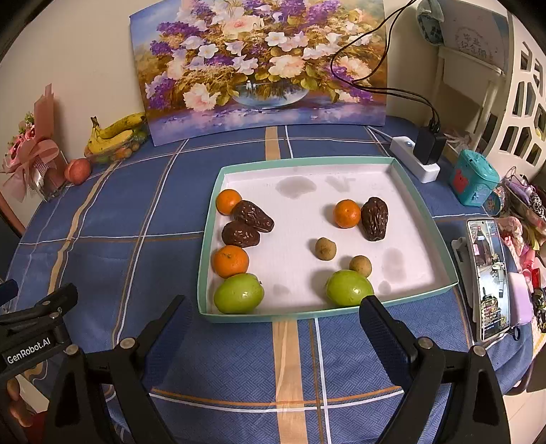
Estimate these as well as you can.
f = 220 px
Depth estimate for pixel [251, 230], please. Judging by eye, pixel [251, 230] is 10.1 inches from the camera.
Compare the depth of pixel [427, 137] and pixel [108, 307]; which is closer to the camera? Of the two, pixel [427, 137] and pixel [108, 307], the one nearest the camera is pixel [108, 307].
Estimate the camera's range to pixel [367, 135]. The depth of pixel [367, 135] is 17.1 inches.
How far does pixel [378, 103] lie from the point of view of this shot? Pixel [378, 103] sits 16.8 inches from the camera.
Checking: how far is pixel [440, 115] from my camera right now? Along the camera's viewing axis, pixel [440, 115] is 17.9 inches out.
What's the distance from my viewpoint to pixel [187, 102]? Looking through the camera, pixel [187, 102] is about 16.8 inches away.
How far does pixel [440, 115] sit from pixel [367, 135]? Measured in 3D, the distance from pixel [367, 135] to pixel [440, 115] is 12.7 inches.
How far apart are pixel [427, 137] and pixel [378, 103] in real space, point to point? The 3D distance between pixel [427, 137] and pixel [378, 103] comes to 7.8 inches.
